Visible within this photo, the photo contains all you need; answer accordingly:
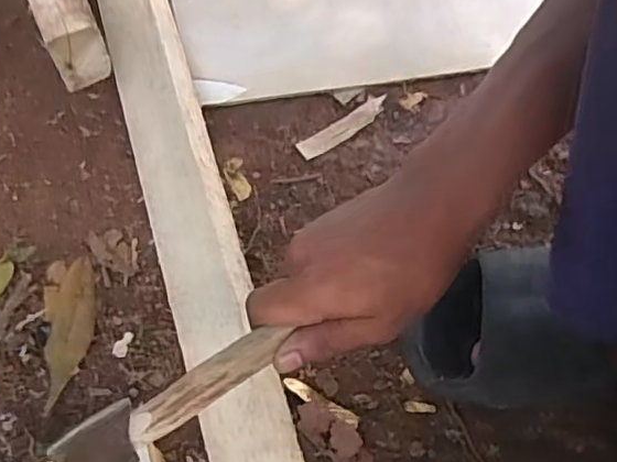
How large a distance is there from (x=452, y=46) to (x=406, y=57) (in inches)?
1.92

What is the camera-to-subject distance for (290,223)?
1.839 feet

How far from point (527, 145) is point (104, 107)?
1.293ft

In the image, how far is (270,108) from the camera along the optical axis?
61.8cm

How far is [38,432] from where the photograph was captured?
0.44m

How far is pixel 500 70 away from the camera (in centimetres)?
38.1

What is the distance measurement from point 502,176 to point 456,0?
0.40 metres

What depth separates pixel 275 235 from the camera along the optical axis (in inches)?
21.69

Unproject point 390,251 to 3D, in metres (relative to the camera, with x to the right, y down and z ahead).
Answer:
(0.041, 0.011, 0.346)

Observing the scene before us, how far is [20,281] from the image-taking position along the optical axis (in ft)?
1.63

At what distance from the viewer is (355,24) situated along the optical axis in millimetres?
664

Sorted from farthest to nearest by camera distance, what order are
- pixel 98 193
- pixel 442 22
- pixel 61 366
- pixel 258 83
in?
pixel 442 22
pixel 258 83
pixel 98 193
pixel 61 366

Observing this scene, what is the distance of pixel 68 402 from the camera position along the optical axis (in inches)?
17.84

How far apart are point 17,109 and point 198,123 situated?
18.1 cm

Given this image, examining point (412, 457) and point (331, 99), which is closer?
point (412, 457)

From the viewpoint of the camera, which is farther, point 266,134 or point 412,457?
point 266,134

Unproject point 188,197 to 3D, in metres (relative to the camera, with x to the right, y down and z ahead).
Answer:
(-0.090, -0.025, 0.494)

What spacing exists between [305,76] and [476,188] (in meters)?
0.32

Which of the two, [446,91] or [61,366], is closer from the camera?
[61,366]

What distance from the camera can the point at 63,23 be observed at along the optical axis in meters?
0.49

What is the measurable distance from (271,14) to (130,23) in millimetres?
148

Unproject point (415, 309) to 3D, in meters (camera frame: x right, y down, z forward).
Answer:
(0.055, 0.041, 0.354)

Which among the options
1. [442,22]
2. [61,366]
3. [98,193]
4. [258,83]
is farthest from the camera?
[442,22]
